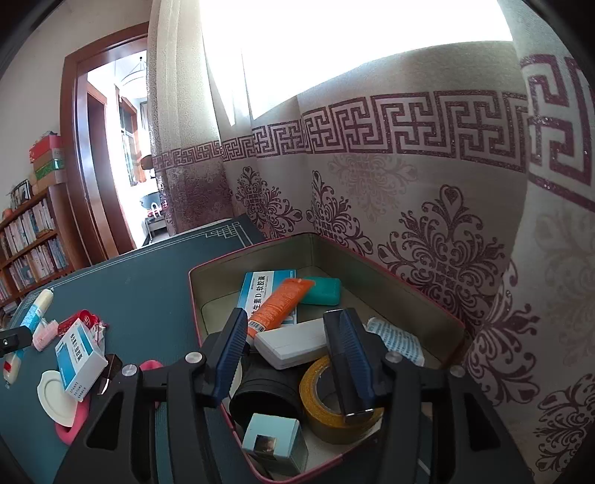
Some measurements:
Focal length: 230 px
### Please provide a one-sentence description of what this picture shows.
A black robotic gripper is positioned over an open container of assorted small items on a table, with a patterned curtain behind it and a doorway and bookshelf in the background.

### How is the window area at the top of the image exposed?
It is overexposed.

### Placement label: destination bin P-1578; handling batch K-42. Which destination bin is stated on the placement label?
P-1578

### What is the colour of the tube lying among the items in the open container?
Orange

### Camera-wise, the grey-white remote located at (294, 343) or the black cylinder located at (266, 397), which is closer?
the black cylinder

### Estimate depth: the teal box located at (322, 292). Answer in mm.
259 mm

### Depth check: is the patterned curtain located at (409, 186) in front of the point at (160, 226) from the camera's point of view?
yes

